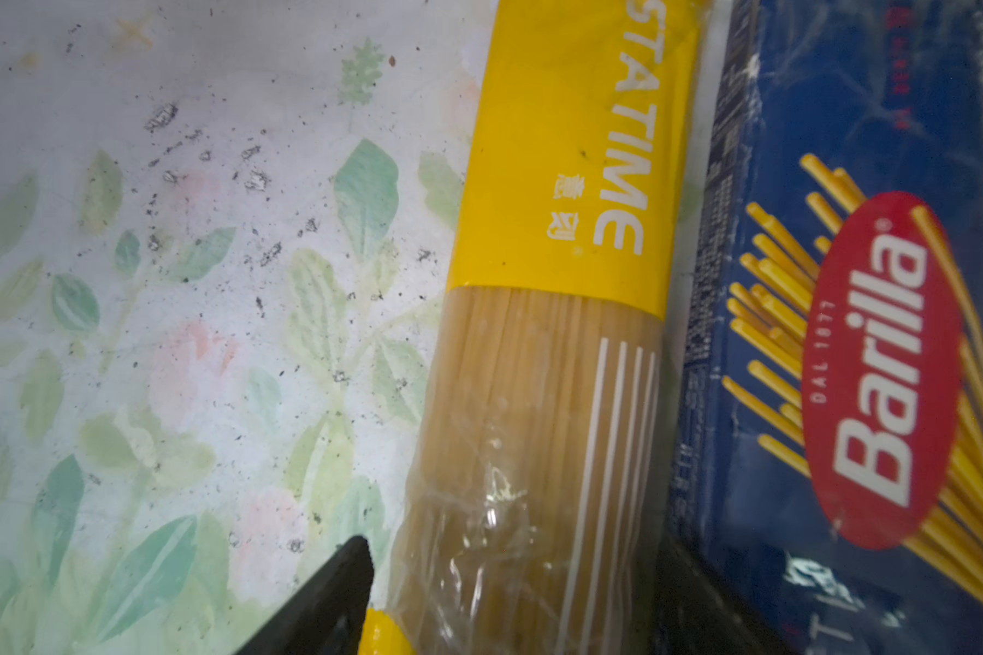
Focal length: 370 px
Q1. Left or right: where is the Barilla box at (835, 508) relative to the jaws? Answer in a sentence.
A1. In the photo, the Barilla box at (835, 508) is found to the right of the gripper.

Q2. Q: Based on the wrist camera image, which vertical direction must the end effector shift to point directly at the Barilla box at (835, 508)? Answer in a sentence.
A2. In the camera picture, the vertical way to aim at the Barilla box at (835, 508) is up.

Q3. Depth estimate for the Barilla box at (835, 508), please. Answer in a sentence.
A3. From the lens, the Barilla box at (835, 508) is about 8.9 centimeters away.

